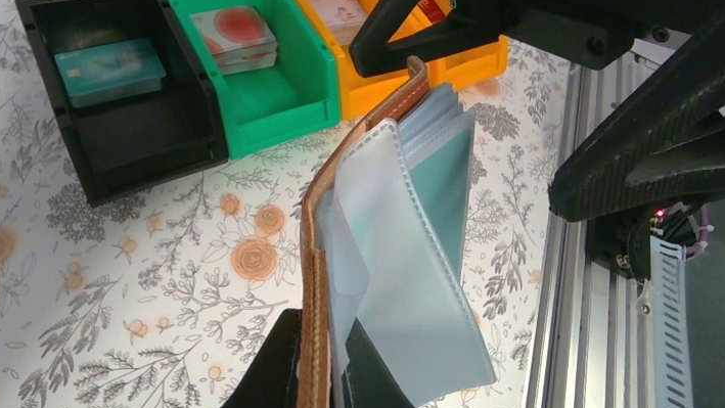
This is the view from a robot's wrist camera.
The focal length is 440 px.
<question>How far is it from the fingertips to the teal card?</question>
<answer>40.4 centimeters</answer>
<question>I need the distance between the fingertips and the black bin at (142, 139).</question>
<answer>36.5 centimeters</answer>
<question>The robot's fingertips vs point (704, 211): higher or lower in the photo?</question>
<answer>lower</answer>
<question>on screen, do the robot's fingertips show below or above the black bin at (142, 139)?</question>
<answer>below</answer>
